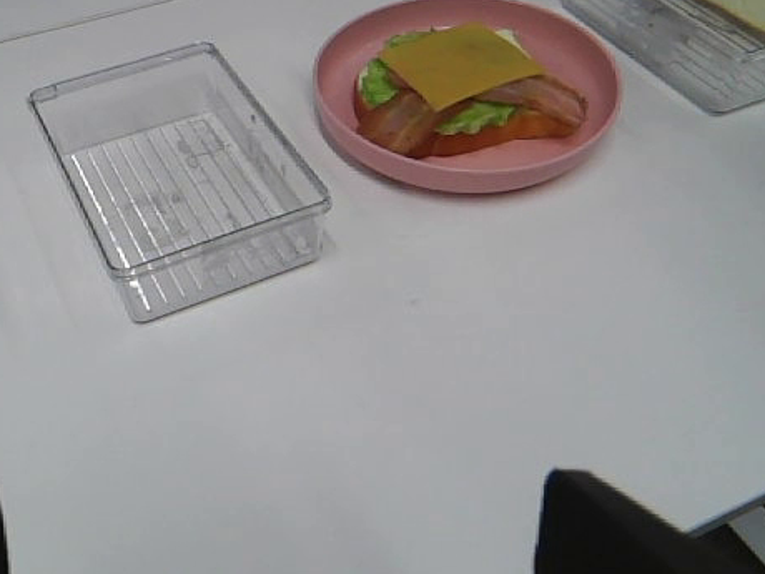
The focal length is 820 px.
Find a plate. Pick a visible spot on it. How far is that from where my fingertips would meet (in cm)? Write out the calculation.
Where the fingertips would meet: at (265, 533), depth ~ 12.1 cm
Plate: at (574, 55), depth ~ 59.2 cm
Ahead = object depth - fingertip depth = 59.2 - 12.1 = 47.1 cm
Right of the fingertips ~ 22.1 cm
Down from the fingertips ~ -22.0 cm
Total distance = sqrt(ahead**2 + right**2 + down**2) = sqrt(47.1**2 + 22.1**2 + (-22.0)**2) = 56.5 cm
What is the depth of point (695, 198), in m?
0.520
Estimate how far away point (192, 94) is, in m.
0.587
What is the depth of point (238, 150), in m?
0.568
